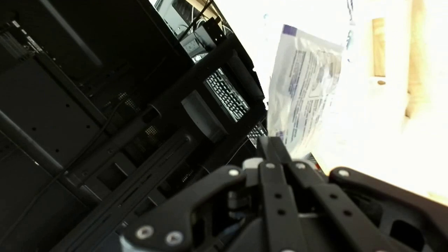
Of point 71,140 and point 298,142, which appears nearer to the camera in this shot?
point 298,142

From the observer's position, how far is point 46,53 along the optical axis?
0.709 meters

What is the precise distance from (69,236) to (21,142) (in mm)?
272

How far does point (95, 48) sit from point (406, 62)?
78.7 centimetres

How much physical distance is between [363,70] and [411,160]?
7.26 inches

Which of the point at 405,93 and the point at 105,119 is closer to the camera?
the point at 405,93

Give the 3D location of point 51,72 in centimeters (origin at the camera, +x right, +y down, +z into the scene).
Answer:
(-47.4, -14.6, 70.3)

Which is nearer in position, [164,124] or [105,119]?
[105,119]

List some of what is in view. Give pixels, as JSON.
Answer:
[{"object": "clear-edged packet", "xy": [305, 86]}]

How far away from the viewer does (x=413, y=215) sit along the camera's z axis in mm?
96

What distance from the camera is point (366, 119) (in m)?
0.335

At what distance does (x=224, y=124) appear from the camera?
93.2 cm

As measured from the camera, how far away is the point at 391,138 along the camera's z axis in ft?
1.076

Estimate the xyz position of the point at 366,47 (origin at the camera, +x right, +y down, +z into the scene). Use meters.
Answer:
(0.156, -0.087, 0.283)

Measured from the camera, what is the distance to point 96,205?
72.4 centimetres

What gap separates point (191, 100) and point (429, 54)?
2.343 ft

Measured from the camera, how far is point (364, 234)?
0.249 feet

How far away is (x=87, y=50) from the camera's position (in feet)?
2.502
